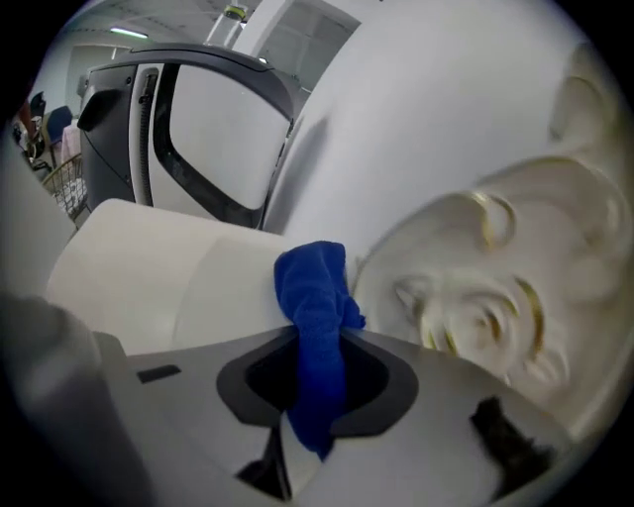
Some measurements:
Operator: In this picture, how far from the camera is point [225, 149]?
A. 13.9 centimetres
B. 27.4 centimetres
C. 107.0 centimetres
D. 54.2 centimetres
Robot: B.
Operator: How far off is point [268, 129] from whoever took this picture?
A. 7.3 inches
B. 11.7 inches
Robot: B.
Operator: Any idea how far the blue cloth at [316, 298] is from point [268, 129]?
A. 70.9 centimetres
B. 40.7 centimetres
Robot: B.
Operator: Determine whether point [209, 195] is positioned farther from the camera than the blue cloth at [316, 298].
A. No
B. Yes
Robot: B.
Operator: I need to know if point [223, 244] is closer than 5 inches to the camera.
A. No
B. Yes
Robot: A.
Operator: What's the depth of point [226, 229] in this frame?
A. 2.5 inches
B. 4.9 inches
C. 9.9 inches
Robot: C.
